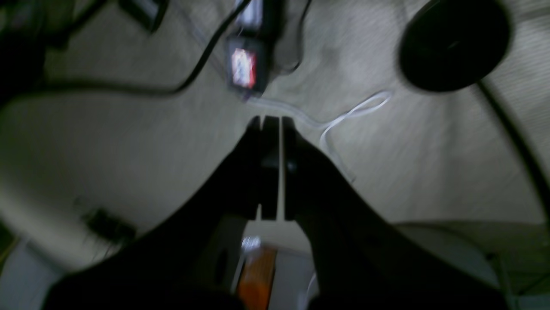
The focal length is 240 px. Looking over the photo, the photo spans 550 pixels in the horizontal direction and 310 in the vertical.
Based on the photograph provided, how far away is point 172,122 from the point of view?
393 millimetres
